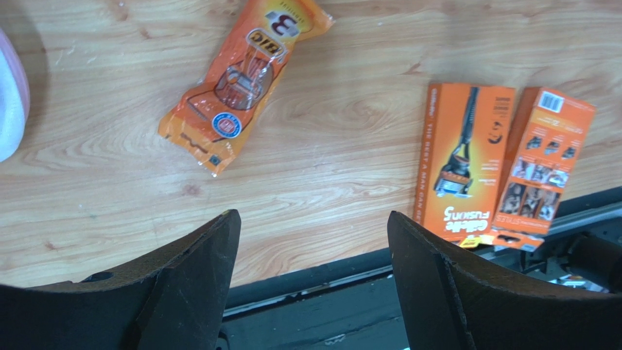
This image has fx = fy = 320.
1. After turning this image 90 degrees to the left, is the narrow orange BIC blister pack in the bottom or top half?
bottom
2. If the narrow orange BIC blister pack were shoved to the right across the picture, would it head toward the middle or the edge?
the middle
